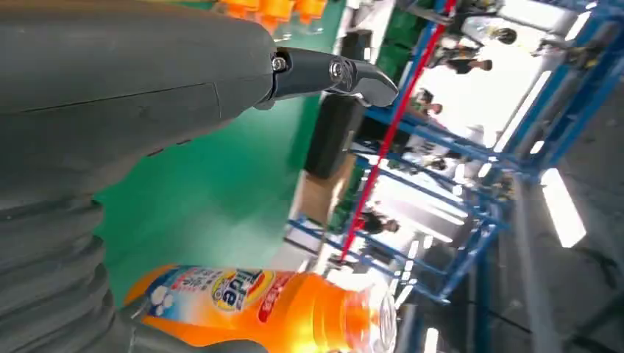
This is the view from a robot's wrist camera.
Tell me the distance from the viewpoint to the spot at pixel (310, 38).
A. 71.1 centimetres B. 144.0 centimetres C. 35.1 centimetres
A.
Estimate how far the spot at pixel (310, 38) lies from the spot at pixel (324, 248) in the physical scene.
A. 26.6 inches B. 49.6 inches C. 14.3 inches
A.
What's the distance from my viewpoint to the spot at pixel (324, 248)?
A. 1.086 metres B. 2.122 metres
A.
